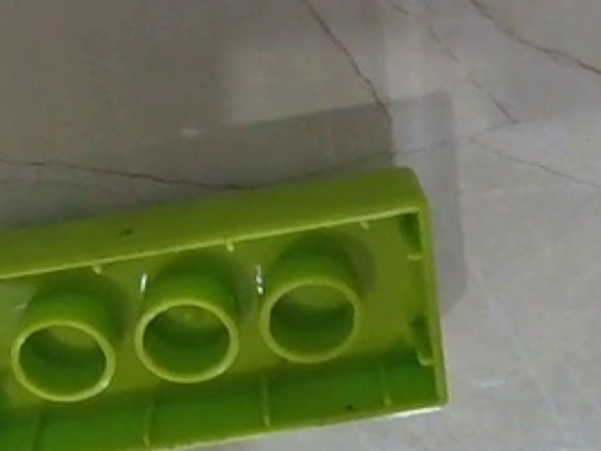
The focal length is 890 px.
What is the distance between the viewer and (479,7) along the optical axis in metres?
0.11

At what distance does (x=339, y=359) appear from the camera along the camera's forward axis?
4.86 inches

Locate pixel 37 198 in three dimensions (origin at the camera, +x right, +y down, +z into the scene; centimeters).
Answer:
(-3.5, -0.4, 11.6)

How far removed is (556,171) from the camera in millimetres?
120

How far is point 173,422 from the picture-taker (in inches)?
4.79

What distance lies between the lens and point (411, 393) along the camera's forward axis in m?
0.12

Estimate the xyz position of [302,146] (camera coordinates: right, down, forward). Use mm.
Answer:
(0, -10, 116)

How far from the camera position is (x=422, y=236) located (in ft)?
0.35

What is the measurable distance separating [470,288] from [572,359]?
2.2cm

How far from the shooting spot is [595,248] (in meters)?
0.13

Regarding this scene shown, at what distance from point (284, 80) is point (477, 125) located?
1.03 inches

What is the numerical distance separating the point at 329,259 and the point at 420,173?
0.02 meters

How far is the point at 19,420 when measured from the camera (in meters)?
0.12

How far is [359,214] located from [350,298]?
1.3 centimetres

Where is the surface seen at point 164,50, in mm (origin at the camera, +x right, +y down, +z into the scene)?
(-17, -21, 108)

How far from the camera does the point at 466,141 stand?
117 millimetres

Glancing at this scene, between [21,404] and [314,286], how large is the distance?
44 millimetres
